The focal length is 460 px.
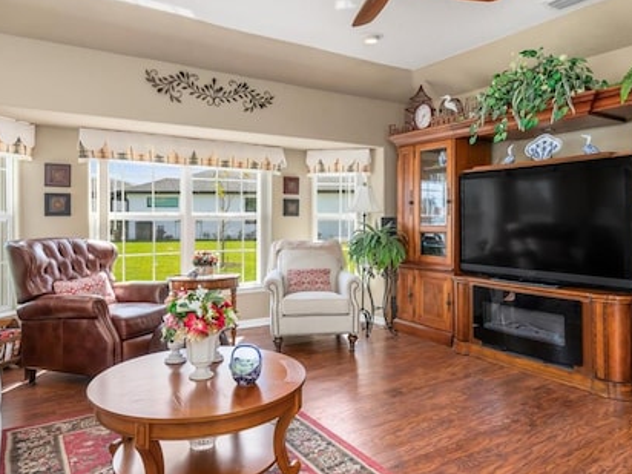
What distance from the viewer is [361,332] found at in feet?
17.1

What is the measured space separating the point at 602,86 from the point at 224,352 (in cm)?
336

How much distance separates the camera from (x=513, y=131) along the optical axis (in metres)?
4.14

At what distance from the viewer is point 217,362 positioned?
253cm

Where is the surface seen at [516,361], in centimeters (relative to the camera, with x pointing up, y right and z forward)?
(-106, 172, 399)

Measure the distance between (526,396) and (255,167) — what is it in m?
3.61

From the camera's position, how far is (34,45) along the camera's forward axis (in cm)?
356

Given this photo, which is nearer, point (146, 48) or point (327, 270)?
point (146, 48)

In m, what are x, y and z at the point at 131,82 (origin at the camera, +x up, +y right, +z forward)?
(1.35, -1.60, 3.96)

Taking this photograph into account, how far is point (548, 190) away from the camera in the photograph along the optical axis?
3.87 m

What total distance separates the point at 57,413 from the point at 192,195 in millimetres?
2787

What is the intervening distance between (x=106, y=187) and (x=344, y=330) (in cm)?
284

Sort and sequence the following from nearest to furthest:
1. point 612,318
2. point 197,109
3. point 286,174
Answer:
point 612,318, point 197,109, point 286,174

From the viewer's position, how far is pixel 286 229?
5832mm

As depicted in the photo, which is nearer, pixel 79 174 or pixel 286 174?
pixel 79 174

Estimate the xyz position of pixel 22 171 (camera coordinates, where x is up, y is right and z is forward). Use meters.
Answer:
(0.63, -2.77, 4.37)

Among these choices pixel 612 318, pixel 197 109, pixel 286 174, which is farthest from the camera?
pixel 286 174

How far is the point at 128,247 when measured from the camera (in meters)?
5.04

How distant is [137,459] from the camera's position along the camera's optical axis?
7.44 ft

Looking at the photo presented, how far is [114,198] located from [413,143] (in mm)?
3281

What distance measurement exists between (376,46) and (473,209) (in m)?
1.83

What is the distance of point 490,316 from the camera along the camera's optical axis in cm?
429

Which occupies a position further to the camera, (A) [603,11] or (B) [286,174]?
(B) [286,174]
